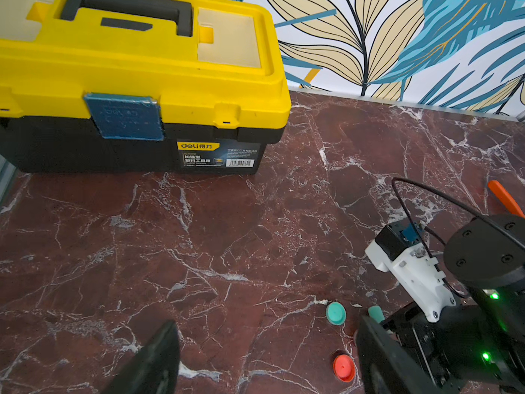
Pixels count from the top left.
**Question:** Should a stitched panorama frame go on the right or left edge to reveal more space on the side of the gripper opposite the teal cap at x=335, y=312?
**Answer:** left

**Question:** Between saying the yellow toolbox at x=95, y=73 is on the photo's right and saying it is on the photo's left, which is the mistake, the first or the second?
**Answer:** the first

